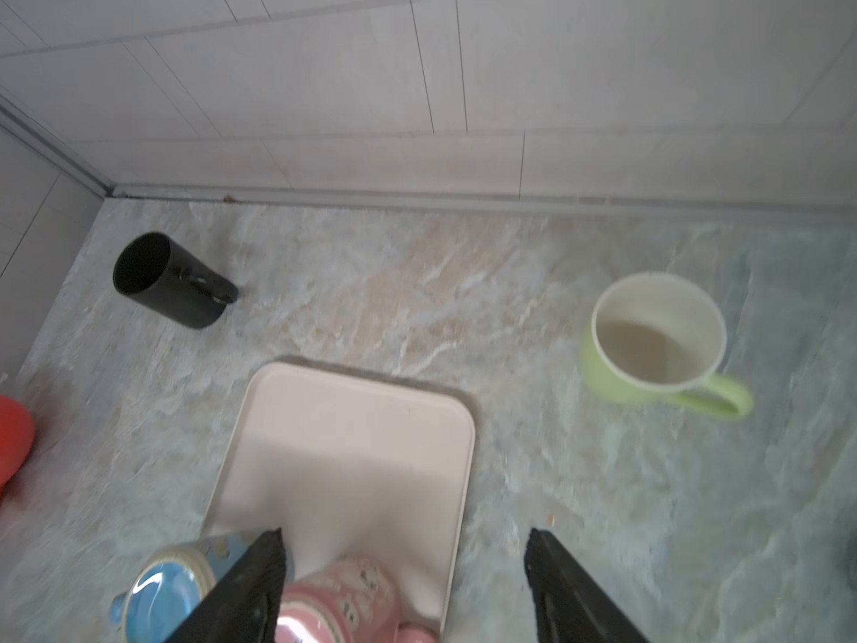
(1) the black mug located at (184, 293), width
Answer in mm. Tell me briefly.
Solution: The width across the black mug located at (184, 293) works out to 76mm.
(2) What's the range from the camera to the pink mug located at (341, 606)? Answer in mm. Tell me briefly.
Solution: The z-distance from the camera to the pink mug located at (341, 606) is 255mm.
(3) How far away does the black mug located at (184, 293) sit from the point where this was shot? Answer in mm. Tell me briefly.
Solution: Measured from the camera, the black mug located at (184, 293) is 438mm away.
